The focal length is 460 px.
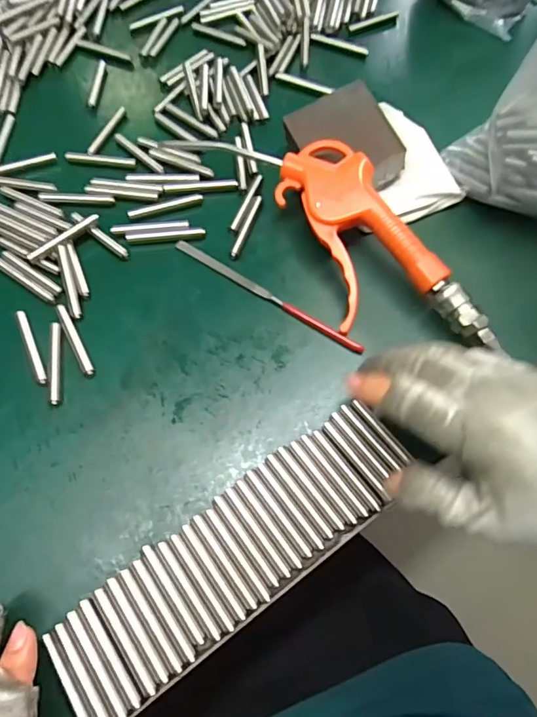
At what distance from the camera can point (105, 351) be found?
31.5 centimetres

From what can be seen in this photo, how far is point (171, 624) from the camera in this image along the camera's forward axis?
0.24 metres

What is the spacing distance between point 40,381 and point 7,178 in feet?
0.61

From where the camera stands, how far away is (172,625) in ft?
0.80

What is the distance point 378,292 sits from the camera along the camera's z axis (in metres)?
0.35

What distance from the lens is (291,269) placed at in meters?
0.35

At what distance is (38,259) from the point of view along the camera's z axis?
0.34 meters

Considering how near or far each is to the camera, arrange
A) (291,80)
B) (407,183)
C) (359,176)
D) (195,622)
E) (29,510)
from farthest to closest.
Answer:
(291,80)
(407,183)
(359,176)
(29,510)
(195,622)

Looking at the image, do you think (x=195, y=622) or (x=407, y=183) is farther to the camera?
(x=407, y=183)

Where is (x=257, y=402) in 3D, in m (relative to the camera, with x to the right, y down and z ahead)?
(-0.007, 0.029, 0.303)

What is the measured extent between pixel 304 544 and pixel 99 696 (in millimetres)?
126

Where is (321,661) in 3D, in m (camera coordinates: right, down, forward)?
(0.045, 0.256, 0.392)

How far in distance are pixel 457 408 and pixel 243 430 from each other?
132mm

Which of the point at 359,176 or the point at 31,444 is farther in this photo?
the point at 359,176

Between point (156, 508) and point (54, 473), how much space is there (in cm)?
6.8

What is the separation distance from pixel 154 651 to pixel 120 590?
1.39 inches

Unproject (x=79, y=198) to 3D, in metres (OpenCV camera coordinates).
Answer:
(-0.149, -0.126, 0.366)

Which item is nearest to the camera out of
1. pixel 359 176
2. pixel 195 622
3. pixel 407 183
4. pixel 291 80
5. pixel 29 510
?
pixel 195 622

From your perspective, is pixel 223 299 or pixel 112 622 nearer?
pixel 112 622

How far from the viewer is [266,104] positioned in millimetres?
415

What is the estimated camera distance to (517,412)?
8.45 inches

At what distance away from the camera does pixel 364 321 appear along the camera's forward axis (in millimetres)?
349

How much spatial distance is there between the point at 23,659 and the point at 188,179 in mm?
329
